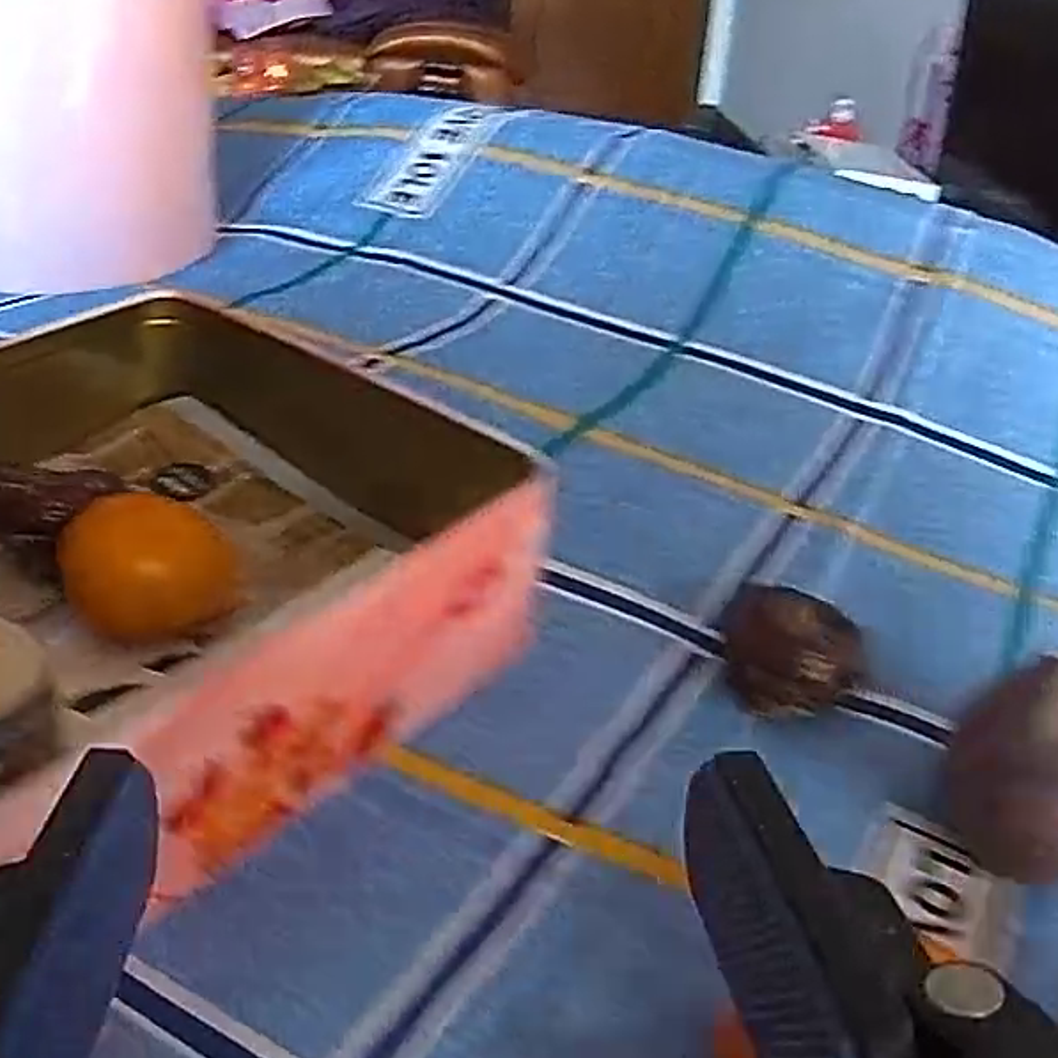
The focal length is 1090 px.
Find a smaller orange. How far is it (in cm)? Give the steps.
Pixel: (151, 567)
Edges: (65, 587), (230, 540)
Apparent span = √((230 - 65)² + (587 - 540)²) = 172 px
Actual span ≈ 4.0 cm
Distance = focal length × actual span / apparent span = 1090 × 4.0 / 172 = 25.3 cm
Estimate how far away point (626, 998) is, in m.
0.18
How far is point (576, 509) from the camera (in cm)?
31.6
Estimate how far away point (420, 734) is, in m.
0.23
